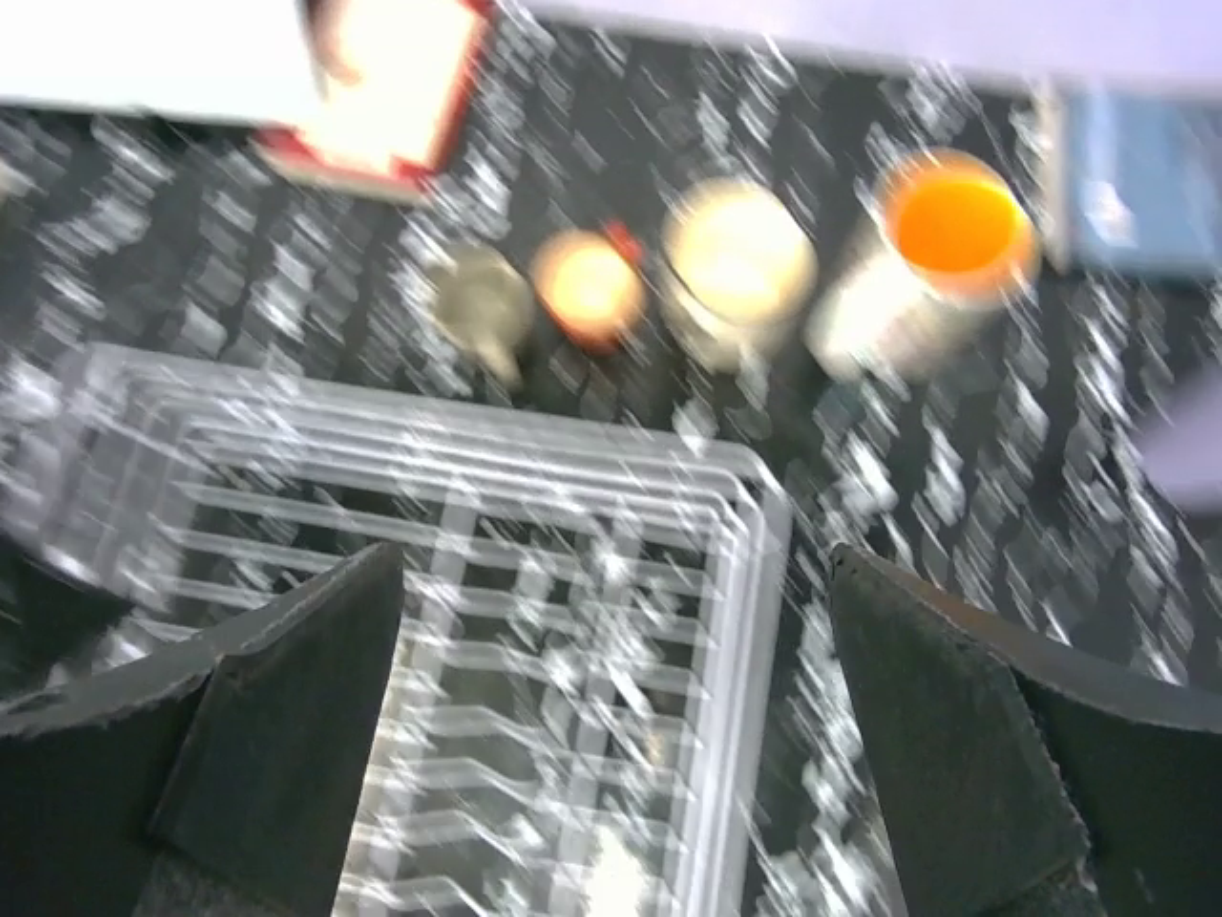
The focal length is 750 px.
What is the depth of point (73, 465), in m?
0.528
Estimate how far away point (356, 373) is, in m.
0.545
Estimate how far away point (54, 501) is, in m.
0.521
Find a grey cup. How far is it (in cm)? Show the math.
Pixel: (478, 300)
Endpoints: (453, 345), (522, 276)
Apparent size = sqrt((522 - 453)**2 + (345 - 276)**2) = 98 px
Physical size ~ 6.6 cm
Distance from the camera = focal length * physical size / apparent size = 750 * 6.6 / 98 = 50.5 cm
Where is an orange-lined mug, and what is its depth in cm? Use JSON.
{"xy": [936, 230], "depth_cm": 44.4}
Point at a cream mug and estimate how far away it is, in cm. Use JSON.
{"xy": [736, 258], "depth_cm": 48.1}
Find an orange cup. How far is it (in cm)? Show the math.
Pixel: (587, 283)
Endpoints: (552, 318), (619, 256)
Apparent size = sqrt((619 - 552)**2 + (318 - 256)**2) = 91 px
Physical size ~ 6.3 cm
Distance from the camera = focal length * physical size / apparent size = 750 * 6.3 / 91 = 51.9 cm
